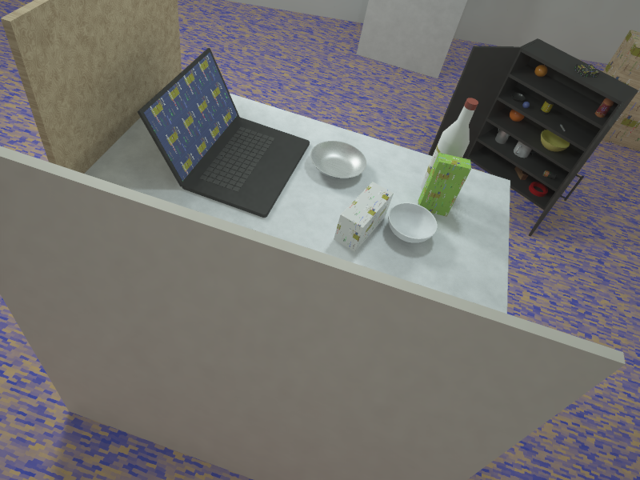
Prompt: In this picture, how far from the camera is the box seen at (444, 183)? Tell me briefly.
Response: Roughly 1.28 m from the viewpoint.

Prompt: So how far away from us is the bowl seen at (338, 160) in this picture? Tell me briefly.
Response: 1.45 m, roughly.

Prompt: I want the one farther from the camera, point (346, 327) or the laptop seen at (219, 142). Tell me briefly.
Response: It's the laptop seen at (219, 142).

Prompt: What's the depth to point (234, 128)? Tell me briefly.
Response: It's about 1.45 m away.

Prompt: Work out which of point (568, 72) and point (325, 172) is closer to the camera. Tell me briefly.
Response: Pretty sure it's point (325, 172).

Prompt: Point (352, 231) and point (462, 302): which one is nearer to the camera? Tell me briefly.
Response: Point (462, 302) is closer.

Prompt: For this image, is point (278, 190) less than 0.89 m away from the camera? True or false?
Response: false

